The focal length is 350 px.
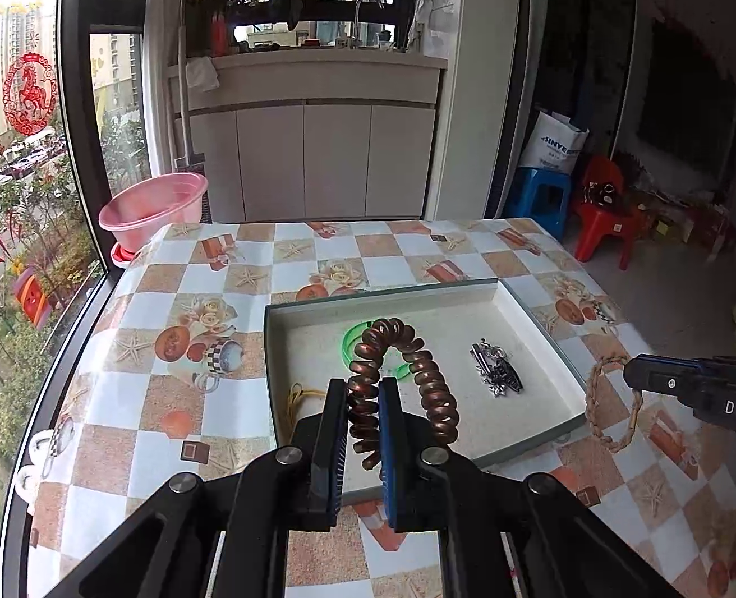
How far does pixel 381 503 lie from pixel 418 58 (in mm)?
1514

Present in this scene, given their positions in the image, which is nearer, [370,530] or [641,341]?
[370,530]

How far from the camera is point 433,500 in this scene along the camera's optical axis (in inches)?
2.61

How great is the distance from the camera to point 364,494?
0.716 feet

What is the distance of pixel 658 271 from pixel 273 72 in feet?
8.239

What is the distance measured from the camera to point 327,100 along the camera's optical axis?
127.1cm

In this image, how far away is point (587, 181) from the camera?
164.4 centimetres

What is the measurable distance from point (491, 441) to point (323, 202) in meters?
1.477

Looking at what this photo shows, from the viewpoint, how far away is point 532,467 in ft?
0.854

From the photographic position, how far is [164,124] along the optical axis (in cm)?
116.1

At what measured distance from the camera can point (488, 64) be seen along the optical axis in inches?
44.25

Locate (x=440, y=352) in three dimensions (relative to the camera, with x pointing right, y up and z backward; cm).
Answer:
(7.8, -5.7, -36.3)

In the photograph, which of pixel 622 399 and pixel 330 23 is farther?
pixel 330 23

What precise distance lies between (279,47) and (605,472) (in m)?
2.048

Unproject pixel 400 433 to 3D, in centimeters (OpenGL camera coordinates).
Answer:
(0.9, -3.5, -8.6)

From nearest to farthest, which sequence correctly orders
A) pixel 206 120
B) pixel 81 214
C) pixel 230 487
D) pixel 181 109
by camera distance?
1. pixel 230 487
2. pixel 81 214
3. pixel 181 109
4. pixel 206 120

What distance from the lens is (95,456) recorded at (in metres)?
0.213

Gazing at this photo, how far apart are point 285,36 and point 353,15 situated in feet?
1.246

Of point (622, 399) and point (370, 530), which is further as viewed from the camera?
point (622, 399)

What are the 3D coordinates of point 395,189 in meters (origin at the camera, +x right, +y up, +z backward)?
(0.134, 0.527, -1.607)

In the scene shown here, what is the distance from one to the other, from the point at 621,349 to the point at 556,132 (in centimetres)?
142.6

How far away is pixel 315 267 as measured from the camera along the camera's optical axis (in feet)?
1.555

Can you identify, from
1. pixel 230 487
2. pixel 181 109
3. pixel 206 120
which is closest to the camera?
pixel 230 487
